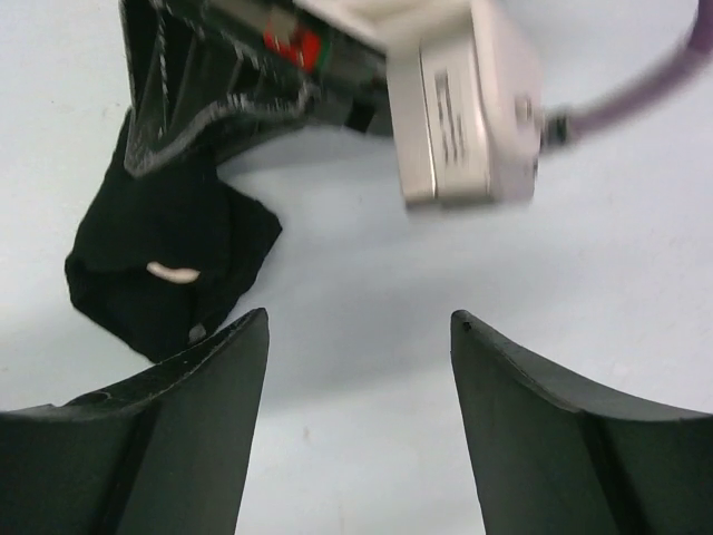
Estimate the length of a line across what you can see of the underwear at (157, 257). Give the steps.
Physical size ~ 9.7 cm
Opposite edges: (116, 334), (213, 156)
Size in pixels = sqrt((213 - 116)**2 + (334 - 156)**2) = 203 px
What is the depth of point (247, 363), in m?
0.122
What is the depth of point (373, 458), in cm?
26.9
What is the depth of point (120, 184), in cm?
19.2
